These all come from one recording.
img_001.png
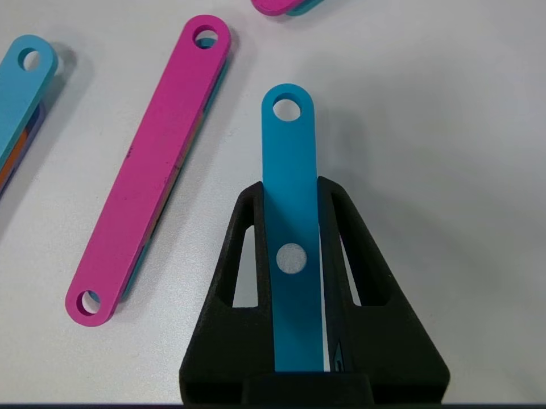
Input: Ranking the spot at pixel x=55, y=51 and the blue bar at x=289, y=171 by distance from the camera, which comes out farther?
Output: spot at pixel x=55, y=51
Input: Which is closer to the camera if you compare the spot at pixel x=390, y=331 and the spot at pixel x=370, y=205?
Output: spot at pixel x=390, y=331
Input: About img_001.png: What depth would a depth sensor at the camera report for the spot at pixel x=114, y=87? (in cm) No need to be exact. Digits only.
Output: 15
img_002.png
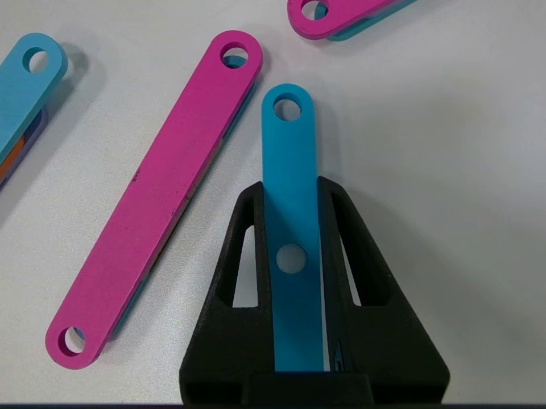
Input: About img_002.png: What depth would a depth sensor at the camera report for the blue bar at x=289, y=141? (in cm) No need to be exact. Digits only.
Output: 12
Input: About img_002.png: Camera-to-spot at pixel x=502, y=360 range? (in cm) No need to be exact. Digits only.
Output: 13
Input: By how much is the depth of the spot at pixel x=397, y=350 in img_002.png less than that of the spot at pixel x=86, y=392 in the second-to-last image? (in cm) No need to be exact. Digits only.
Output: 7
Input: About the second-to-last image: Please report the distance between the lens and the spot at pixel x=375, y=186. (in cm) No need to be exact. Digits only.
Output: 15
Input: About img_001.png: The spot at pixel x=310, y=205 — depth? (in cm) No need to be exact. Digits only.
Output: 12
